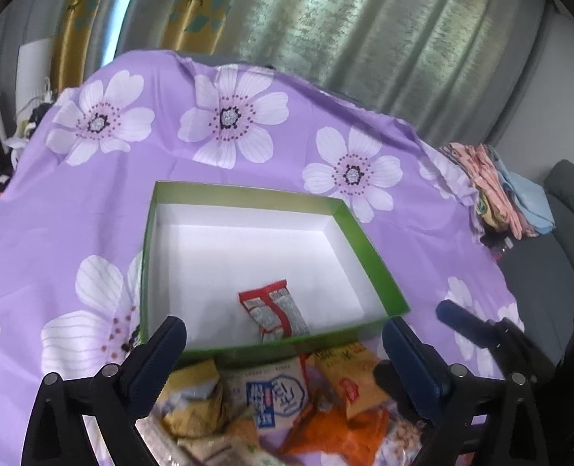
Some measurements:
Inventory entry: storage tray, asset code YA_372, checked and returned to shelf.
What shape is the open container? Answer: Roughly rectangular
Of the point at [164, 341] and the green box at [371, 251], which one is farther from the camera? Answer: green box at [371, 251]
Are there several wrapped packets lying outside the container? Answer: Yes, there are several.
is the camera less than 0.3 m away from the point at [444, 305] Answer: yes
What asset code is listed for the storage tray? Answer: YA_372
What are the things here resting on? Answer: They are resting on a purple cloth printed with large white flowers.
